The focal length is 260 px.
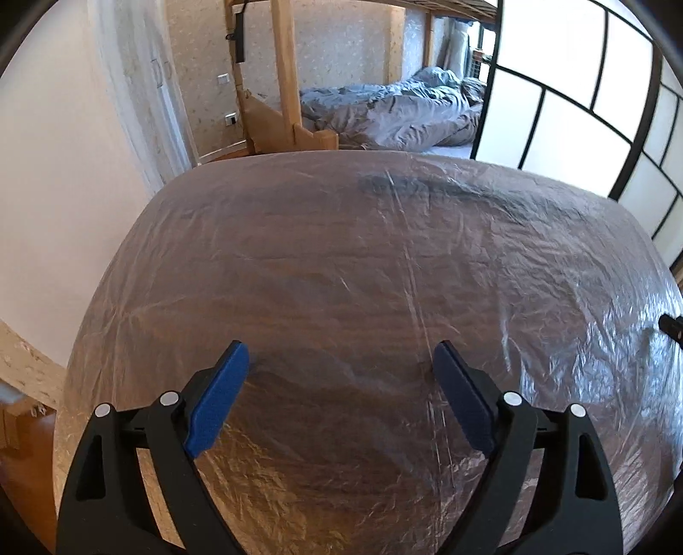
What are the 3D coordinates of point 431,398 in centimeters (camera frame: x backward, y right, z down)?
(-10.3, 4.1, 5.3)

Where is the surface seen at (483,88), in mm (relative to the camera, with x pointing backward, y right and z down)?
(-1689, 1349, -1789)

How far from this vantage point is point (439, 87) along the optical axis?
1.864 m

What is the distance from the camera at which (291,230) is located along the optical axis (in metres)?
0.167

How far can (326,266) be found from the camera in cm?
14.9

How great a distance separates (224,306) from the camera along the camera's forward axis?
5.26 inches

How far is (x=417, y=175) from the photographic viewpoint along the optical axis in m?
0.207

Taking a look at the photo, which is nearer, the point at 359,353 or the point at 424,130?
the point at 359,353

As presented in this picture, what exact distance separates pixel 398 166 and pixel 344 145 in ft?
3.214

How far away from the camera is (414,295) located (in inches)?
5.34

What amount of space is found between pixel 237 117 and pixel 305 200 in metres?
2.281

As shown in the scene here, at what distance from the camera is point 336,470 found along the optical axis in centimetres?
8.6

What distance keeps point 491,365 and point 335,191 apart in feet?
0.517

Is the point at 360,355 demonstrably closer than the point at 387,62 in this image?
Yes

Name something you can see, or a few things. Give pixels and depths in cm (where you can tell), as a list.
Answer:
- dark wooden table (332, 264): 15.0 cm
- rumpled grey duvet (392, 110): 125.9 cm
- black-framed white screen (576, 106)
- wooden bunk bed (286, 84): 74.3 cm

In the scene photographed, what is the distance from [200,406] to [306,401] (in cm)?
4.9

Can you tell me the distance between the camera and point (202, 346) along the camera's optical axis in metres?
0.119
